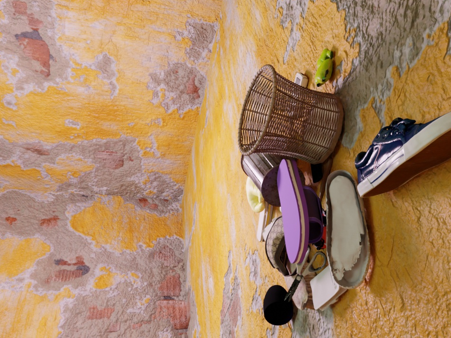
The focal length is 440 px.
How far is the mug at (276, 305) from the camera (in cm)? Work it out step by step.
Opposite edges: (278, 284), (278, 325)
True size across the view: about 11.8 cm
Size in pixels = 325 - 284 = 41 px
Depth = focal length * true size / size in pixels = 440 * 11.8 / 41 = 126.6 cm
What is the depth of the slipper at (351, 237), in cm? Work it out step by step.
Opposite edges: (347, 171), (348, 289)
True size across the view: about 24.9 cm
Size in pixels = sqrt((348 - 347)^2 + (289 - 171)^2) = 118 px
Depth = focal length * true size / size in pixels = 440 * 24.9 / 118 = 92.8 cm
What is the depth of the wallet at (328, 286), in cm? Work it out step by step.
Opposite edges: (314, 309), (343, 287)
True size across the view: about 8.5 cm
Size in pixels = sqrt((343 - 314)^2 + (309 - 287)^2) = 36 px
Depth = focal length * true size / size in pixels = 440 * 8.5 / 36 = 103.9 cm
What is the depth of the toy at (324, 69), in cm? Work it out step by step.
Opposite edges: (326, 48), (320, 86)
True size across the view: about 10.1 cm
Size in pixels = sqrt((326 - 320)^2 + (86 - 48)^2) = 38 px
Depth = focal length * true size / size in pixels = 440 * 10.1 / 38 = 116.9 cm
